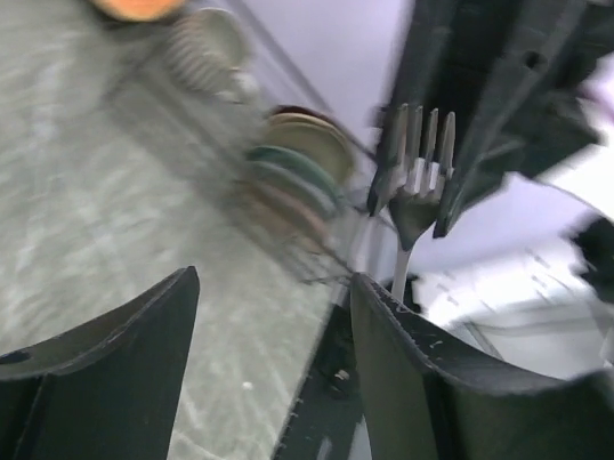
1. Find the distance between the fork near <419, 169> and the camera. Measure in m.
~0.185 m
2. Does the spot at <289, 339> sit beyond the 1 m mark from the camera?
no
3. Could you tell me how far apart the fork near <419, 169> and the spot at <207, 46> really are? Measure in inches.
~19.2 in
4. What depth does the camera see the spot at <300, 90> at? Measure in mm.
~797 mm
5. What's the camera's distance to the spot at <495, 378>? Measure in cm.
~6.7 cm
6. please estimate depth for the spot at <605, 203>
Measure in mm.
~377 mm
